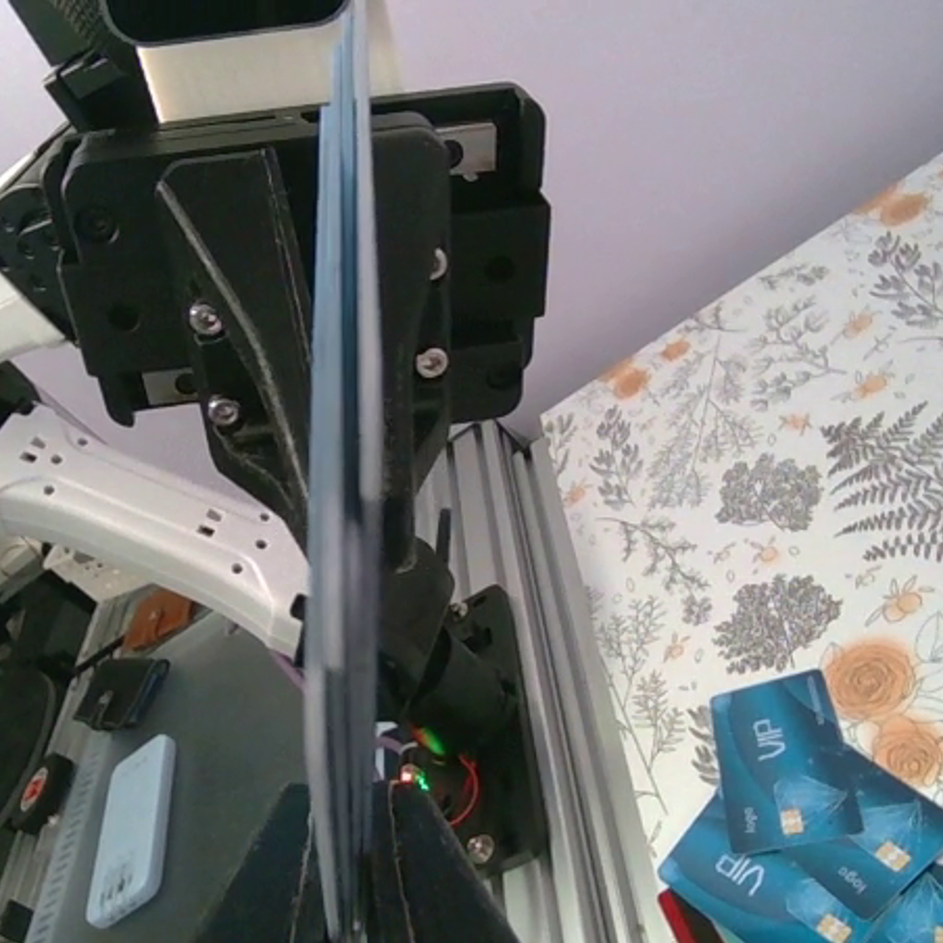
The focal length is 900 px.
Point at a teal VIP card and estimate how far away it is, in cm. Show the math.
Position in the image: (866, 864)
Edge pixels: (833, 894), (906, 784)
Size in the image = √((906 - 833)² + (894 - 784)²) = 132 px
Actual size ≈ 5.4 cm
Distance from the camera = focal length × actual size / size in the image = 900 × 5.4 / 132 = 36.8 cm
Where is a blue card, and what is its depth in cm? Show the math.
Position in the image: (775, 724)
Edge pixels: (720, 778), (846, 749)
Size in the image = √((846 - 720)² + (778 - 749)²) = 129 px
Actual size ≈ 5.5 cm
Distance from the camera = focal length × actual size / size in the image = 900 × 5.5 / 129 = 38.4 cm
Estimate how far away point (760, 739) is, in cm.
41.4
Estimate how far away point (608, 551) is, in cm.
57.2
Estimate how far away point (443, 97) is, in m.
0.18
